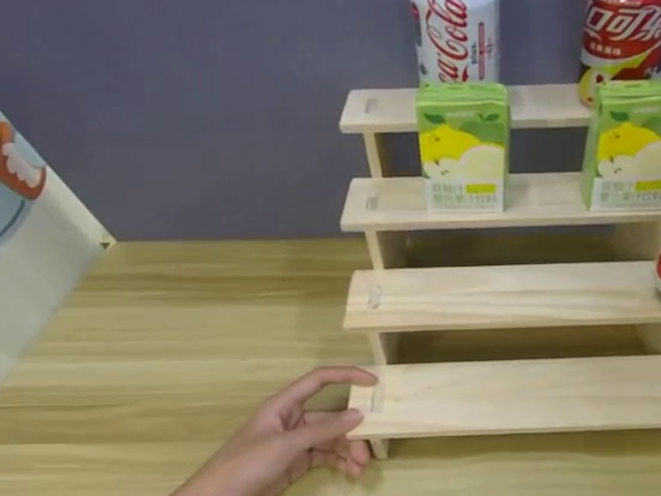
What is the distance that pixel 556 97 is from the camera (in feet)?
1.518

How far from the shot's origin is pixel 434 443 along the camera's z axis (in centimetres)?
47.7

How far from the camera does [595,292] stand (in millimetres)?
420

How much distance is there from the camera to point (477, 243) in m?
0.628

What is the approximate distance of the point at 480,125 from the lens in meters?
0.382

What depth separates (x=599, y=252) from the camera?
57.9cm

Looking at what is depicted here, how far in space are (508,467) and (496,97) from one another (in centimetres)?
32.7

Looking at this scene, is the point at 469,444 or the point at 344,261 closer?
the point at 469,444

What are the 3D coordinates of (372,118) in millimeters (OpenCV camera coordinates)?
(34, -119, 468)

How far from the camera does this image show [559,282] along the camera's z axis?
434mm

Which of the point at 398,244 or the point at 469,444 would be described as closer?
the point at 469,444

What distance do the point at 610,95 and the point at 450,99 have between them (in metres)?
0.112

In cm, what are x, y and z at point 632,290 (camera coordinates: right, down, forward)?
(24.0, 3.9, 41.3)

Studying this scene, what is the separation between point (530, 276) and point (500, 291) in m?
0.030

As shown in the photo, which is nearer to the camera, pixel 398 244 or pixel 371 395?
pixel 371 395

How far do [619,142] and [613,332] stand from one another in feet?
0.868

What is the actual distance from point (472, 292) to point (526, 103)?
0.186 m

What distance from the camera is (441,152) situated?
40.5 cm

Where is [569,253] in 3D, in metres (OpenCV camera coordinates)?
(0.264, 0.008, 0.592)

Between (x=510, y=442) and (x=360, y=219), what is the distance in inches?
9.61

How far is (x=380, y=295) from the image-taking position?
18.40 inches
